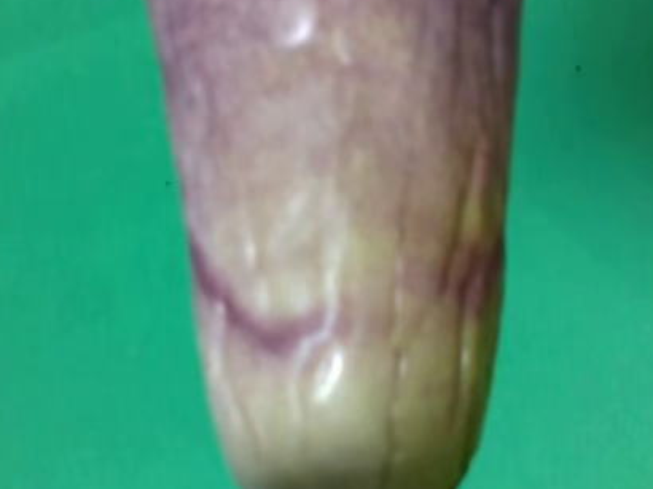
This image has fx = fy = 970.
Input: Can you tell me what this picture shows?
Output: A close-up of a long, rounded, wrinkled object in mottled purple and yellowish tones, possibly an eggplant, against a plain green background.
Input: Compared with the eggplant at pixel (x=333, y=206), is the surface at (x=75, y=461) farther from the camera?
Output: Yep
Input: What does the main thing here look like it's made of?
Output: It looks like shiny, wrinkled vegetable skin, though it could be a plastic imitation.
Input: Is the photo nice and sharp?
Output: No, it's quite blurry and soft, with little fine detail.
Input: What's the distance to the surface at (x=228, y=191) from the camera position in centimetres?
Output: 8.2 cm
